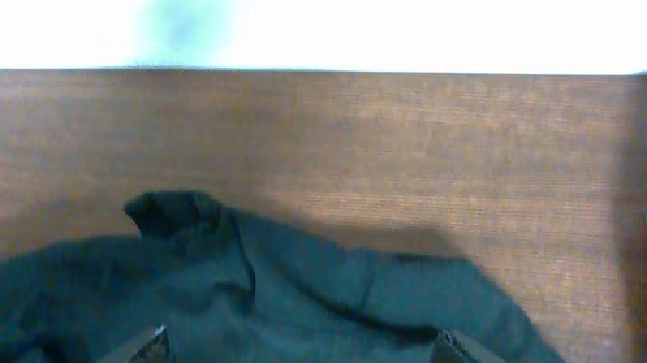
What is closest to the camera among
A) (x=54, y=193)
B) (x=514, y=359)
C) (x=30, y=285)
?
(x=514, y=359)

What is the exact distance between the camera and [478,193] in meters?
0.247

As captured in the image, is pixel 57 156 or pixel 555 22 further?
pixel 57 156

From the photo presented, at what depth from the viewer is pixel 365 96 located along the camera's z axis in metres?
0.280

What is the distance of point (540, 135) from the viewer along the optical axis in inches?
9.99

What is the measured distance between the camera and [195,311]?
0.773 feet

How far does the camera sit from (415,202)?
251 millimetres

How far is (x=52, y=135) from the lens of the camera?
308mm

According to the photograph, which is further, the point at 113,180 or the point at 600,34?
the point at 113,180

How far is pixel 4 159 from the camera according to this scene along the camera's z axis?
0.308 m

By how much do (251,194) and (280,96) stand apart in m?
0.072

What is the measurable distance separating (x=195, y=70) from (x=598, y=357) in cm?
30.0

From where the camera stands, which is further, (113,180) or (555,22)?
(113,180)

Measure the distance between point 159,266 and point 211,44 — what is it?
149 millimetres

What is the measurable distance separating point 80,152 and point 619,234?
1.130 ft

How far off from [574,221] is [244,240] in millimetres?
180

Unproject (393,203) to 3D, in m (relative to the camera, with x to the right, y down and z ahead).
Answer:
(0.041, 0.013, 0.252)

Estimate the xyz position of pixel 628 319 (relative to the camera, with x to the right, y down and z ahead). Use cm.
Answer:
(15.1, 6.9, 21.4)

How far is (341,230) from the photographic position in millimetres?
251

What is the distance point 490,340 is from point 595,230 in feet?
0.280

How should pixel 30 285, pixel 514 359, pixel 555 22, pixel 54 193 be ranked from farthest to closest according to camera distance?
pixel 54 193, pixel 30 285, pixel 555 22, pixel 514 359

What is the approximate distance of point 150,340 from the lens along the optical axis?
0.270 ft

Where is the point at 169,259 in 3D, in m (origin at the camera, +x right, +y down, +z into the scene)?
(-0.092, 0.047, 0.246)
